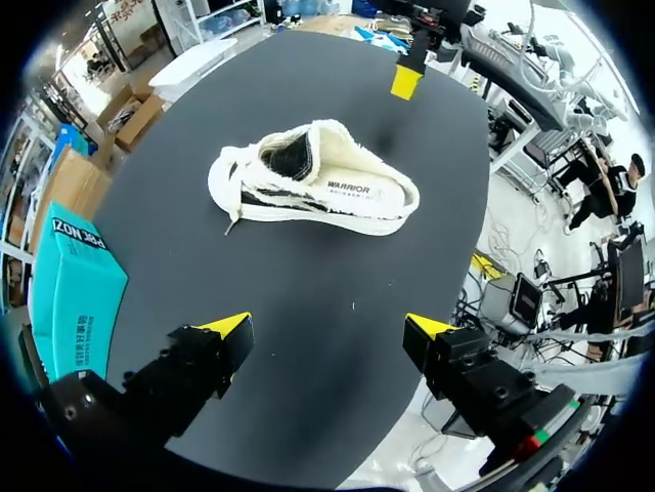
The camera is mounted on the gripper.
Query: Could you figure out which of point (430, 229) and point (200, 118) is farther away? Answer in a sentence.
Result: Point (200, 118) is deeper.
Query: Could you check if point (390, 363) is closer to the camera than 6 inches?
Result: Nope
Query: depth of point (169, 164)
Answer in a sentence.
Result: Point (169, 164) sits about 11.6 inches away.
